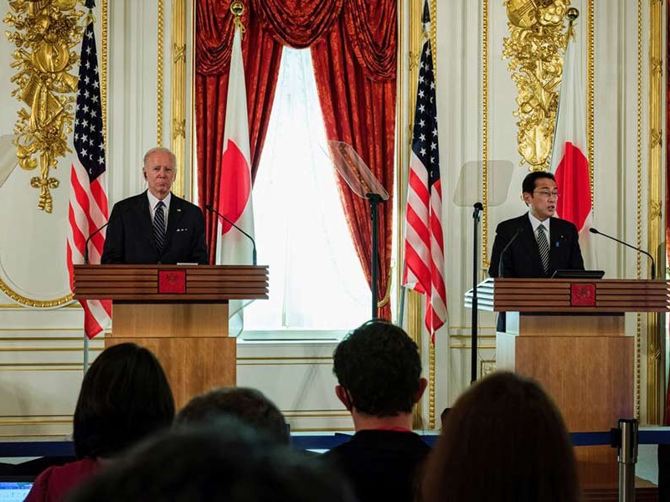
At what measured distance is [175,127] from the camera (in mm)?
7119

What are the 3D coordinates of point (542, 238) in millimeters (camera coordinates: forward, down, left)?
(5936, -81, -1294)

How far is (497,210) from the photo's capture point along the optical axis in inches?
294

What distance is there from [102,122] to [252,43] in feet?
4.31

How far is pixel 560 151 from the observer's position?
708 cm

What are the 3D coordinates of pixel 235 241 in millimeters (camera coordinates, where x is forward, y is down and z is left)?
(6683, -68, 696)

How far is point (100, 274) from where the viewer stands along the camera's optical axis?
4747 mm

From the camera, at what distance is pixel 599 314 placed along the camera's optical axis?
5.24m

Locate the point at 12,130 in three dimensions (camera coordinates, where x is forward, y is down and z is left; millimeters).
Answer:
(6956, -877, 2349)

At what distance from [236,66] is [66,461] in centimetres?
421

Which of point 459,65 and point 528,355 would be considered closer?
point 528,355

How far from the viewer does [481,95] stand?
7.48 metres

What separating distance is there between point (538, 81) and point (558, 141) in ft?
2.21

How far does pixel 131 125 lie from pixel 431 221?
2.34m

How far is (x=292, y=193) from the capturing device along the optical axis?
7.43 m

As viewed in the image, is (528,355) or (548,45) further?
(548,45)

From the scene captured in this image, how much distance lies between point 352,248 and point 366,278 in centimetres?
29

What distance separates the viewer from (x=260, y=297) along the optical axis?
491 centimetres

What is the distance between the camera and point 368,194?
6.16m

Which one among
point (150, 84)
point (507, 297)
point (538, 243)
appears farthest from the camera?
point (150, 84)

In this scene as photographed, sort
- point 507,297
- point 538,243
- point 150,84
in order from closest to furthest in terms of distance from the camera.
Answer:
1. point 507,297
2. point 538,243
3. point 150,84

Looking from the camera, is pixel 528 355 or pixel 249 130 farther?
pixel 249 130

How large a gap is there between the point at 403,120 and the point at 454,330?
169cm
